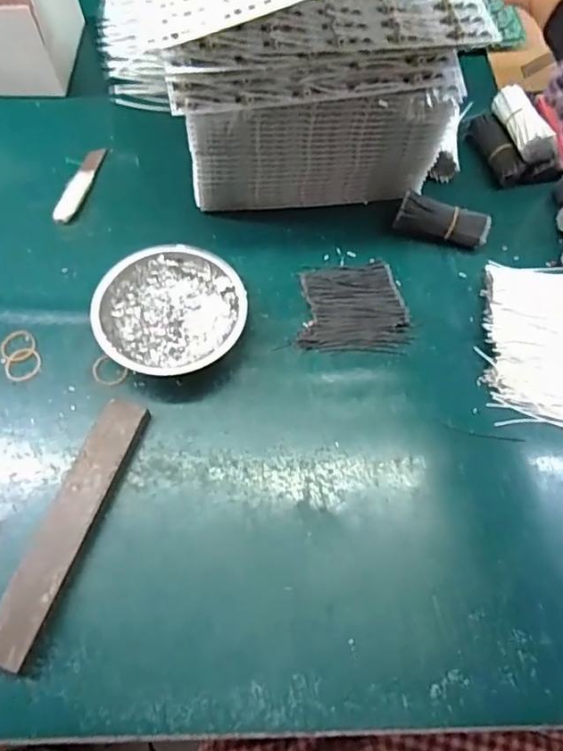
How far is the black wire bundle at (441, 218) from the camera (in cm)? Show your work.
Opposite edges: (396, 211), (487, 238)
True span ≈ 9.4 cm
Span in the image = sqrt((487 - 396)^2 + (238 - 211)^2) = 95 px
Focal length ≈ 560 px
Depth = focal length * true span / span in the image = 560 * 9.4 / 95 = 55.4 cm
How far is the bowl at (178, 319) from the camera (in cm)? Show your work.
Opposite edges: (89, 310), (248, 310)
True span ≈ 14.1 cm
Span in the image = 248 - 89 = 159 px
Depth = focal length * true span / span in the image = 560 * 14.1 / 159 = 49.7 cm
